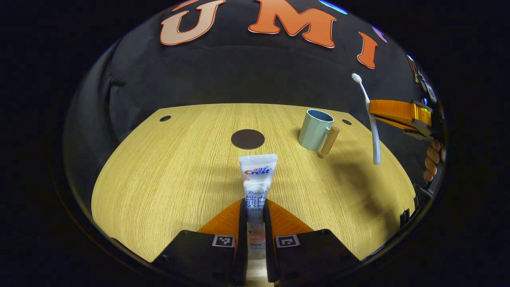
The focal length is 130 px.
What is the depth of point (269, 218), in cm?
10.0
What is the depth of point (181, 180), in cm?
22.9
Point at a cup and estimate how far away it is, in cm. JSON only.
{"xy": [319, 132], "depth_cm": 30.1}
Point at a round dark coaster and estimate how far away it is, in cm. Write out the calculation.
Pixel: (247, 138)
Endpoints: (231, 139), (264, 139)
Size in the image = 264 − 231 = 33 px
True size ≈ 9.7 cm
Depth = focal length × true size ÷ size in the image = 130 × 9.7 ÷ 33 = 38.2 cm
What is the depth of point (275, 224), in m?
0.089
